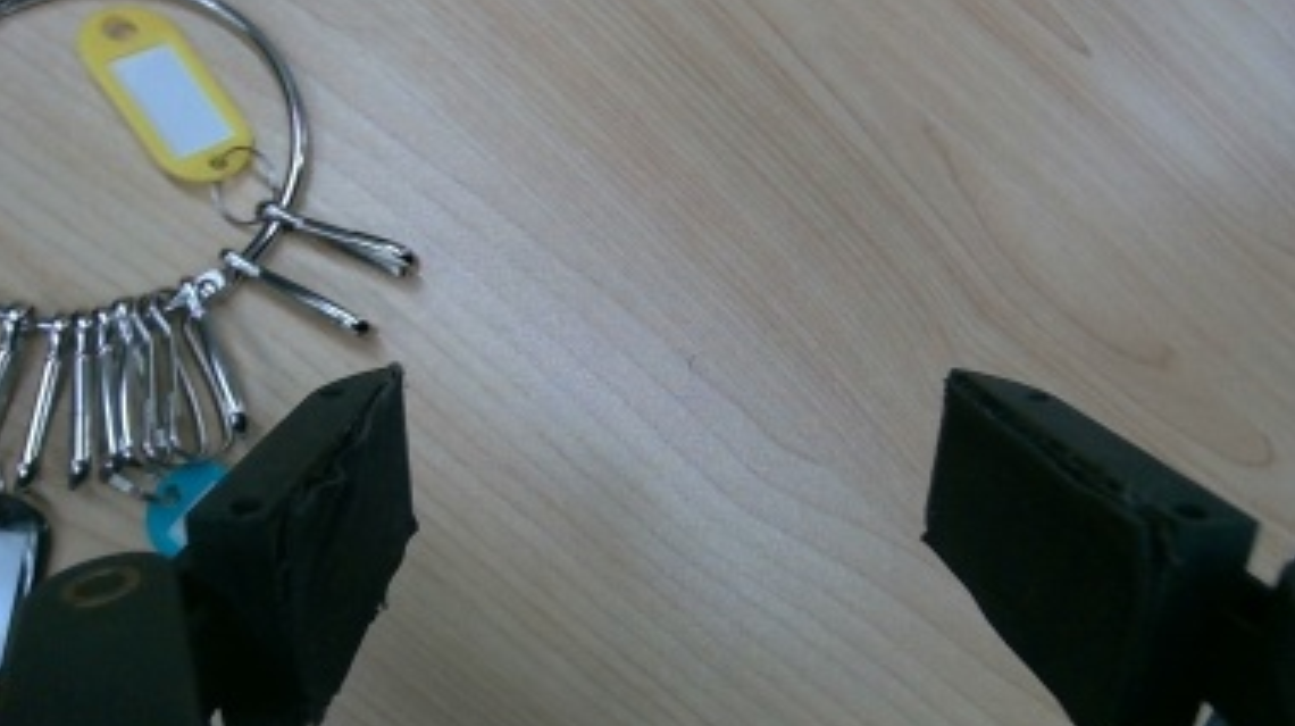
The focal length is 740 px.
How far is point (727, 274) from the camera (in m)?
0.195
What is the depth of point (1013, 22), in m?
0.222
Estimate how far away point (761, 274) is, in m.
0.197
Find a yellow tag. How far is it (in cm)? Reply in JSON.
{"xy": [148, 69], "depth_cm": 17.3}
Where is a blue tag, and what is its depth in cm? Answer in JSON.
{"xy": [178, 489], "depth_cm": 16.2}
